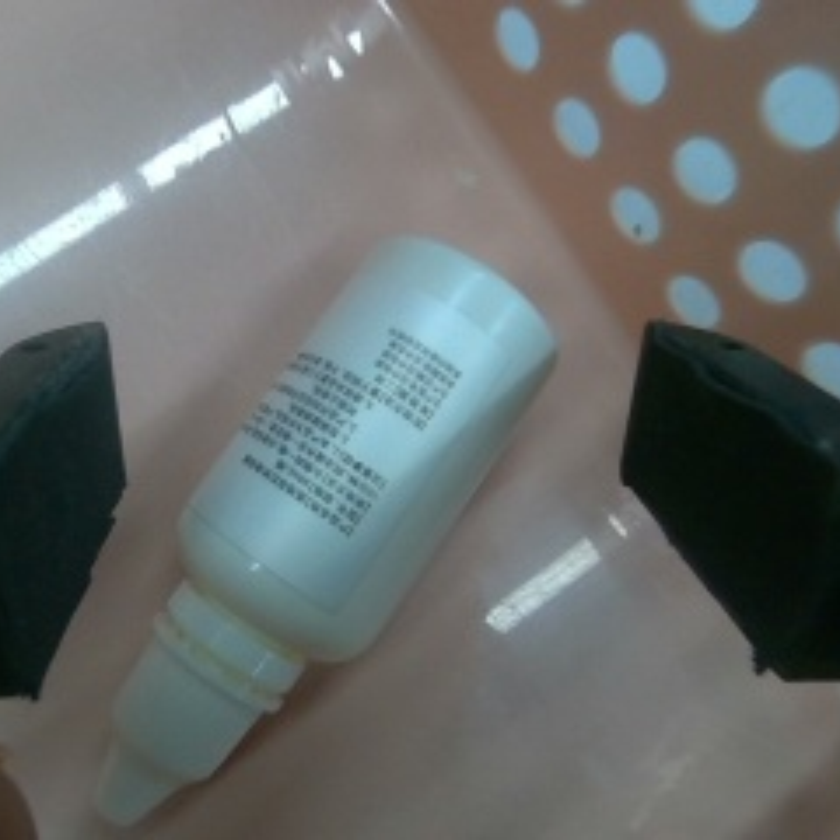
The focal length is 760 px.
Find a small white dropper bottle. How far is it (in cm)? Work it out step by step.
Position in the image: (365, 456)
Edge pixels: (203, 478), (393, 610)
Apparent size = √((393 − 203)² + (610 − 478)²) = 231 px
Real size ≈ 3.0 cm
Depth = focal length × real size / apparent size = 760 × 3.0 / 231 = 9.9 cm
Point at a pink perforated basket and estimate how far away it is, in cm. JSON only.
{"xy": [820, 173], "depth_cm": 8.2}
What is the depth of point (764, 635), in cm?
7.8
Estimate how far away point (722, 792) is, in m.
0.129
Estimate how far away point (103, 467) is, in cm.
9.5
